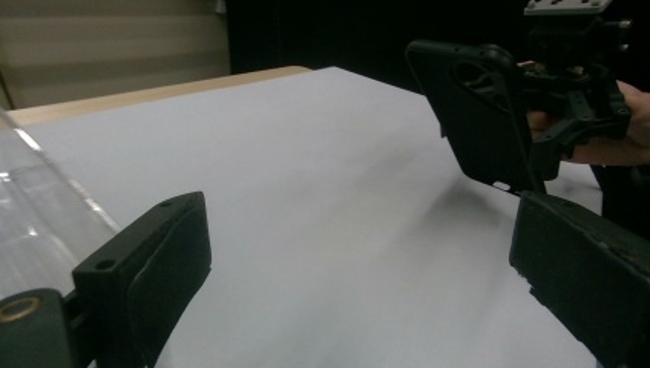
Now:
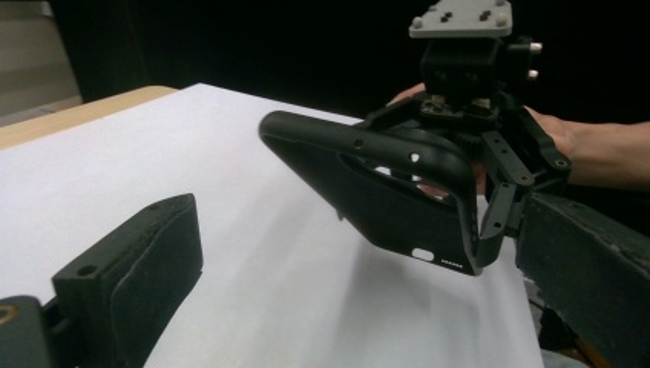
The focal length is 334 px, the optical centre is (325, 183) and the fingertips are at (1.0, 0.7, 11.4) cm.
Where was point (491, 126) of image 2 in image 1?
[578, 87]
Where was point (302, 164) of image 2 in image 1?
[425, 78]
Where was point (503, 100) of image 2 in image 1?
[599, 71]
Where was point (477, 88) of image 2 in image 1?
[570, 54]
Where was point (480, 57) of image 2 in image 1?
[576, 29]
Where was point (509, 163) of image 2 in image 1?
[579, 109]
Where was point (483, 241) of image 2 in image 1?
[535, 144]
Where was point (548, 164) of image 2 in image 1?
[612, 113]
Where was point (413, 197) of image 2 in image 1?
[494, 110]
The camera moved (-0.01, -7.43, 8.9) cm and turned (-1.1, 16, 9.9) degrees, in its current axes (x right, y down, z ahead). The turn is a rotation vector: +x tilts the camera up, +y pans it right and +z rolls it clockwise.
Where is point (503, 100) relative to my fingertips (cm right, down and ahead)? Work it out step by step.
In image 1: (599, 71)
Lens distortion: small
With the camera's turn undone = (599, 71) rotated by (1.1, -16, -9.9) degrees = (452, 50)
Parallax in x = 452 − 503 = -51 px
Pixels from centre = 452 − 325 = 127 px
Depth = (focal length × move right − pixels from centre × move ahead) ÷ parallax = (334 × (-0.01) − 127 × 8.9) ÷ (-51) = (-3.34 − 1130.3) ÷ (-51) = -1133.64 ÷ (-51) = 22.2 cm
Right of the camera = (x − centre x) × depth ÷ focal length = (503 − 325) × 22.2 ÷ 334 = 11.8 cm
Down from the camera = (y − centre y) × depth ÷ focal length = (100 − 183) × 22.2 ÷ 334 = -5.5 cm
From the fingertips = (right, down, depth) − fingertips = (11.8, -5.5, 22.2) − (1.0, 0.7, 11.4) = (10.8, -6.2, 10.8) cm
Would closing now pinch that exact spot? no
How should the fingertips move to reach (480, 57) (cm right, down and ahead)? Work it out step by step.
In image 1: (576, 29)
Lens distortion: small
With the camera's turn undone = (576, 29) rotated by (1.1, -16, -9.9) degrees = (429, 14)
Parallax in x = 429 − 480 = -51 px
Pixels from centre = 429 − 325 = 104 px
Depth = (focal length × move right − pixels from centre × move ahead) ÷ parallax = (334 × (-0.01) − 104 × 8.9) ÷ (-51) = (-3.34 − 925.6) ÷ (-51) = -928.94 ÷ (-51) = 18.2 cm
Right of the camera = (x − centre x) × depth ÷ focal length = (480 − 325) × 18.2 ÷ 334 = 8.4 cm
Down from the camera = (y − centre y) × depth ÷ focal length = (57 − 183) × 18.2 ÷ 334 = -6.9 cm
From the fingertips = (right, down, depth) − fingertips = (8.4, -6.9, 18.2) − (1.0, 0.7, 11.4) = (7.4, -7.6, 6.8) cm
Would closing now pinch that exact spot? no
